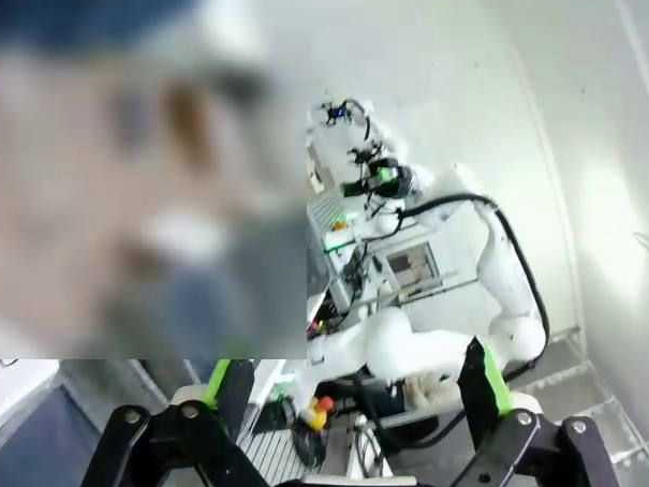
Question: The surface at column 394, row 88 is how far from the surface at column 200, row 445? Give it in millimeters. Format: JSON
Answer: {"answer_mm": 2921}

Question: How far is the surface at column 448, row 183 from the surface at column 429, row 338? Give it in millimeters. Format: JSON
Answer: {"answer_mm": 349}

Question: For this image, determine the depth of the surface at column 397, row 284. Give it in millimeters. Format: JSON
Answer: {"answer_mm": 2831}

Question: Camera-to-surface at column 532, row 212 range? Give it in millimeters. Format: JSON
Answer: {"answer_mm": 2848}

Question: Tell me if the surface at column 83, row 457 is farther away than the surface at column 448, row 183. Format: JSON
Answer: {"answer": false}

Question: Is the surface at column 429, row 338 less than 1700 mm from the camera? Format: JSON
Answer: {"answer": true}

